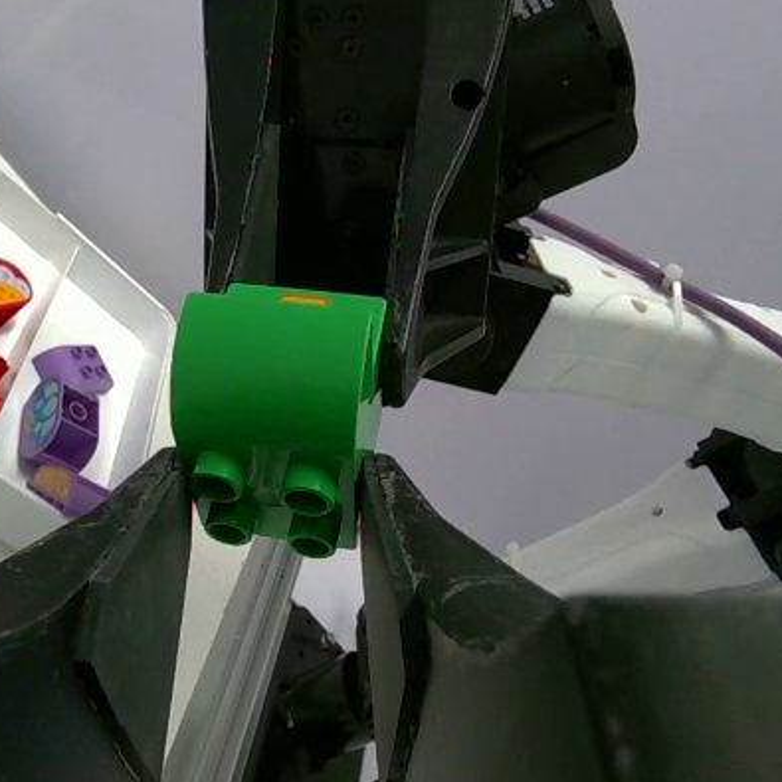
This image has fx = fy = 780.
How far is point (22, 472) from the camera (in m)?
0.486
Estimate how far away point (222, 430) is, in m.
0.129
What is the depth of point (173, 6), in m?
0.664
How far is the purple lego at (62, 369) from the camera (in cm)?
56.0
